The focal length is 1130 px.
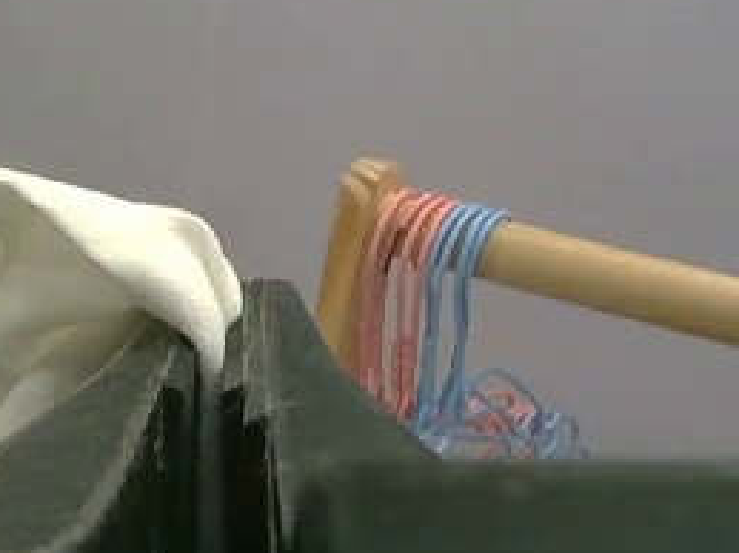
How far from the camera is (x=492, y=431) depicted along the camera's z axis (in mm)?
680

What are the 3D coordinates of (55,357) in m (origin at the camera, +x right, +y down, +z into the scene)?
(-0.040, 0.010, 0.140)

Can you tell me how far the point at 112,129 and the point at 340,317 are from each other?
371mm

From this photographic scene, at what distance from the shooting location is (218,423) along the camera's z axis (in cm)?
12.0

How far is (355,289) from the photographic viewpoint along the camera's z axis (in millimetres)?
510

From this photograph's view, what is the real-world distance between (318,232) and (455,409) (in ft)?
0.907

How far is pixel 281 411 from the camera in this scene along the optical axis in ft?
0.316

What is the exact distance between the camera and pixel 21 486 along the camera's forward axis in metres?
0.078

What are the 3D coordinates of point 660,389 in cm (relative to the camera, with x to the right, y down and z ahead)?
(18.4, 7.0, 73.9)

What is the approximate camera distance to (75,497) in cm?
7.6

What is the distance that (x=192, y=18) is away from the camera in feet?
2.553

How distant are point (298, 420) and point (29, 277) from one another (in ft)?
0.196

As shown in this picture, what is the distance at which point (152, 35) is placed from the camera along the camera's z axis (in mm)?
790

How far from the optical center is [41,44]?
81.7 cm

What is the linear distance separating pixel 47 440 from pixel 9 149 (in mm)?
804

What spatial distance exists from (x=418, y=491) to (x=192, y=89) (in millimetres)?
773

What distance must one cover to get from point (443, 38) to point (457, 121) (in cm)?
5.5

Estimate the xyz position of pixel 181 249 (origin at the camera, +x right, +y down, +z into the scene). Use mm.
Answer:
(-23, -3, 137)
